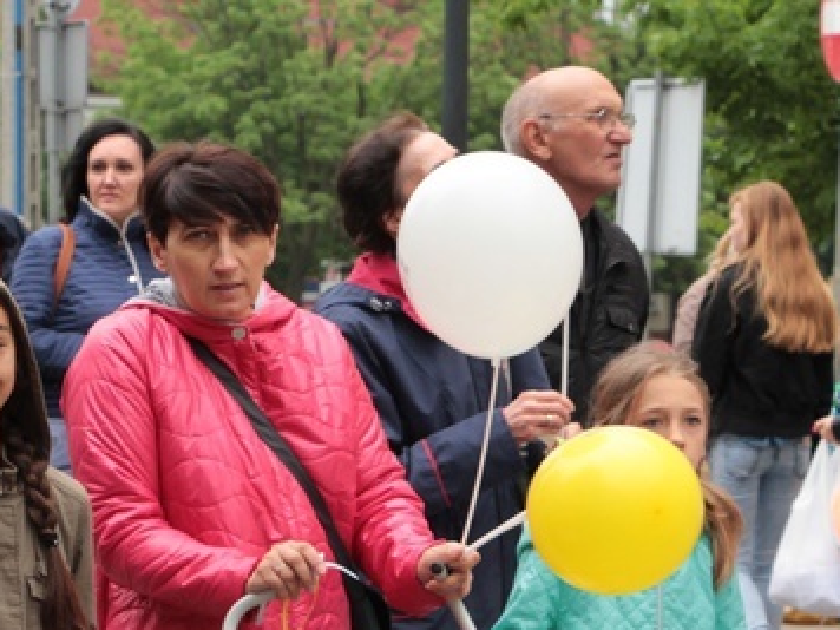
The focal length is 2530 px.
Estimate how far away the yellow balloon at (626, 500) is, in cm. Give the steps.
Endpoints: (525, 510), (705, 510)
Real size ≈ 31.2 cm
Apparent size = 705 - 525 = 180 px
Depth = focal length × real size / apparent size = 2530 × 31.2 / 180 = 438.5 cm
